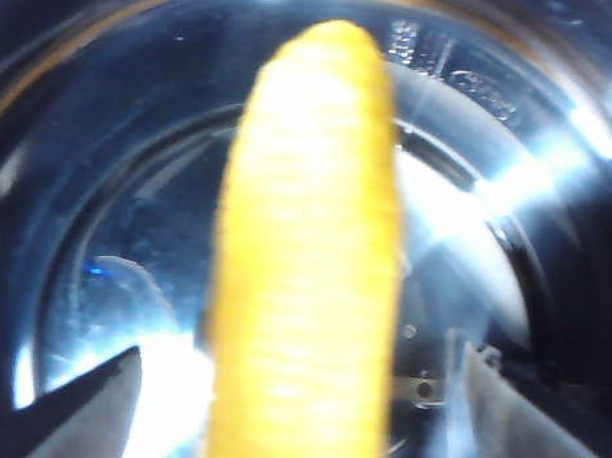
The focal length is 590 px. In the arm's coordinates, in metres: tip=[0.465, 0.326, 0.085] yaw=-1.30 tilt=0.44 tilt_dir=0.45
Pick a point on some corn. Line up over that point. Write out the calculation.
Corn: at (306, 316)
Where the gripper would land: (313, 362)
Error right in the image ≈ 0.001 m
Error up in the image ≈ 0.012 m
Image right, in the arm's axes = (cos(yaw), sin(yaw)) = (cos(-1.30), sin(-1.30)) = (0.267, -0.964)
Image up, in the arm's axes = (-sin(yaw), cos(yaw)) = (0.964, 0.267)
Move = error right × image right + error up × image up = 0.001 × (0.267, -0.964) + 0.012 × (0.964, 0.267) = (0.012, 0.002) m
Goal = tip + move = (0.465, 0.326) + (0.012, 0.002) = (0.477, 0.328) m
Length of the move = √(0.012² + 0.002²) = 0.012 m
Lined up already (within 0.02 m)? 0.012 < 0.02, so yes
